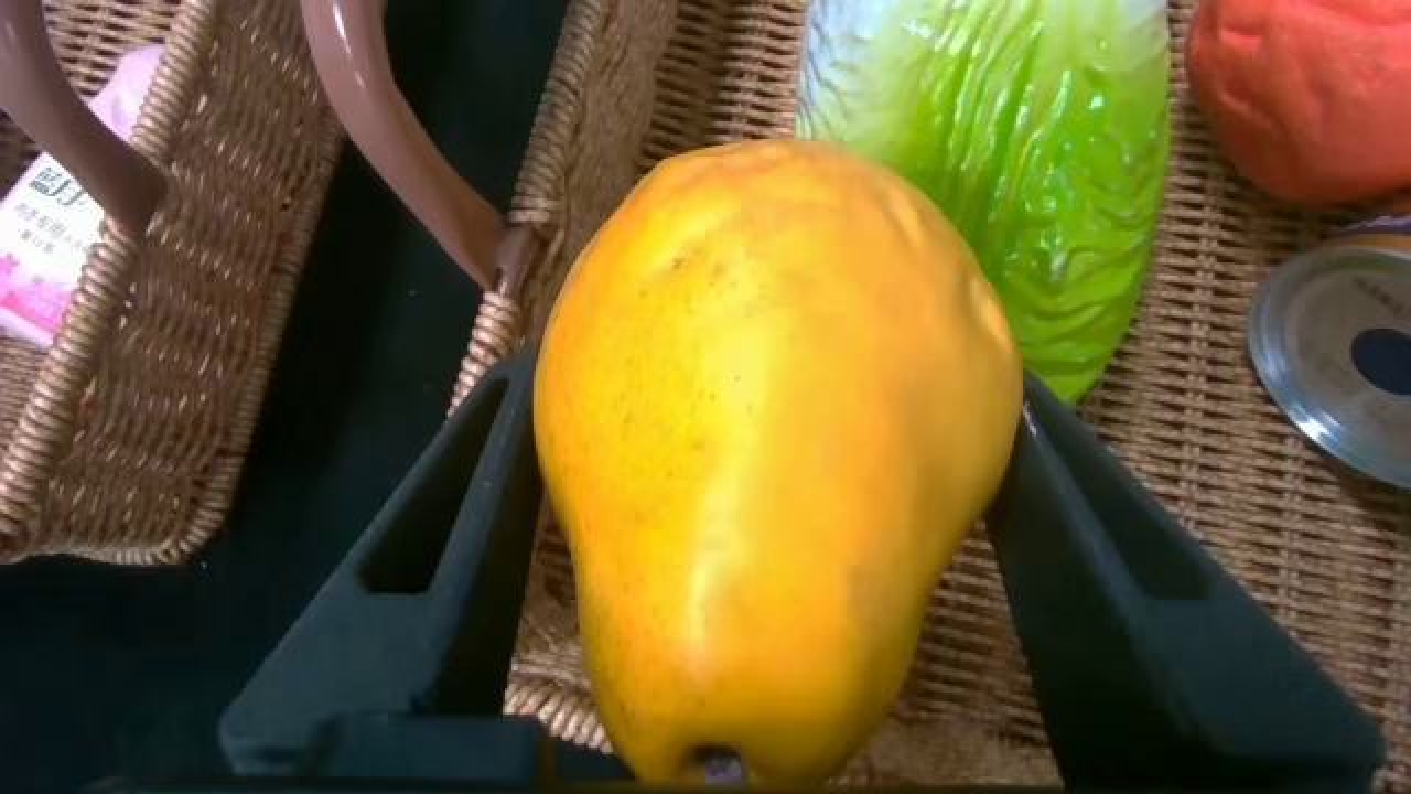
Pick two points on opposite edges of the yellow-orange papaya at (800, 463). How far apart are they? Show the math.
Real size ≈ 5.8 cm
Opposite edges: (539, 463), (1006, 463)
Size in pixels = 1006 - 539 = 467 px
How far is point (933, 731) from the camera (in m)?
0.184
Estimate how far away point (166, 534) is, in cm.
21.2
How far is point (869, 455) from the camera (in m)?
0.071
